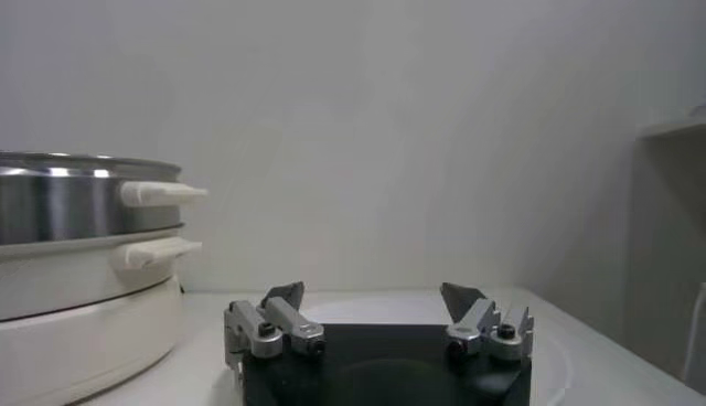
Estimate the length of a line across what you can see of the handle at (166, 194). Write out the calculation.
True size ≈ 8.7 cm
Edge pixels: (120, 194), (206, 194)
Apparent size = 206 - 120 = 86 px
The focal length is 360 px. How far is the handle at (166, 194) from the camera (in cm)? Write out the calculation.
Depth = focal length × true size / apparent size = 360 × 8.7 / 86 = 36.4 cm
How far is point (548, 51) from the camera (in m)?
0.706
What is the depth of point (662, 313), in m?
0.749
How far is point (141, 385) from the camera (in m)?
0.349
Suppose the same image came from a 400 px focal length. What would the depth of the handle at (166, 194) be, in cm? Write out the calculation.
Depth = focal length × true size / apparent size = 400 × 8.7 / 86 = 40.5 cm
